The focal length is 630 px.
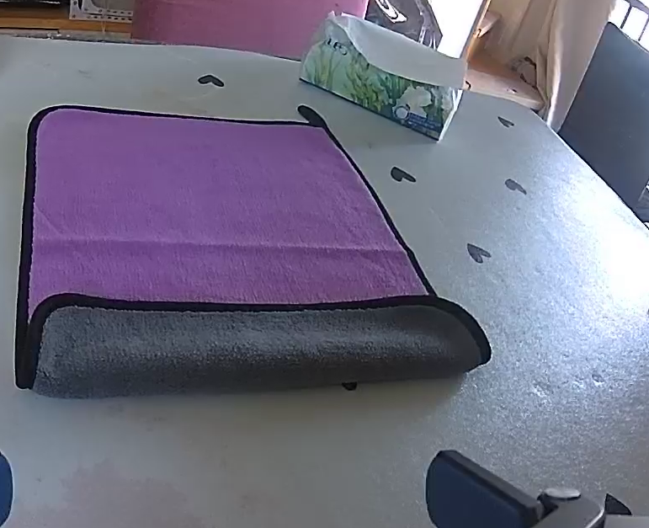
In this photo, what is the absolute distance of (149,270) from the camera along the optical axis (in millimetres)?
386

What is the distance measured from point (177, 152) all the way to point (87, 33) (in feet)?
5.359

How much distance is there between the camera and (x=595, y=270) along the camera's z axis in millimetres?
599

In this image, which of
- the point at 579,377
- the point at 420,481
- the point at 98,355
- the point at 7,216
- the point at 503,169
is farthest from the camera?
the point at 503,169

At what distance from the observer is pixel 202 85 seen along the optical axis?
625 mm

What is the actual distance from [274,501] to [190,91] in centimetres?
43.8

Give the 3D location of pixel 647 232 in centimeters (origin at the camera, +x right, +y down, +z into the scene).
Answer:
(41.5, -4.5, 72.6)

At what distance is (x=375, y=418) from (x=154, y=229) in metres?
0.194

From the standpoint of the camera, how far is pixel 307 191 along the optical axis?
51.7cm

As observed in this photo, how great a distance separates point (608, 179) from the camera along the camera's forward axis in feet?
5.744

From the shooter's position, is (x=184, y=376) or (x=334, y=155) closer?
(x=184, y=376)

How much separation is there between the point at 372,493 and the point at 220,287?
6.30 inches

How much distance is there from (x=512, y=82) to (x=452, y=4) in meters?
0.714

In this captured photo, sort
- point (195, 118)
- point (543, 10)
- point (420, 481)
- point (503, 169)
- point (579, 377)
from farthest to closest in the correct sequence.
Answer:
point (543, 10), point (503, 169), point (195, 118), point (579, 377), point (420, 481)

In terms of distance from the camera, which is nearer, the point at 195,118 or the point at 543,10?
the point at 195,118

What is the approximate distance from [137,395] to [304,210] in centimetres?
22.5

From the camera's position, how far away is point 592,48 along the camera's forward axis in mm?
2655

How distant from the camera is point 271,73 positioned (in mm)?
696

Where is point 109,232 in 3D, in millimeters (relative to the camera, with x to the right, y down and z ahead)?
(-141, -22, 400)

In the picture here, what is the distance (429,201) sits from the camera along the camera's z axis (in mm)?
584

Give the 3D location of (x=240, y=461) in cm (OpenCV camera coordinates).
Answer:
(-4.2, 10.1, 31.0)

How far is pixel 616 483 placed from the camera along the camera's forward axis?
38.5cm

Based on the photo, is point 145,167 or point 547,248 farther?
point 547,248
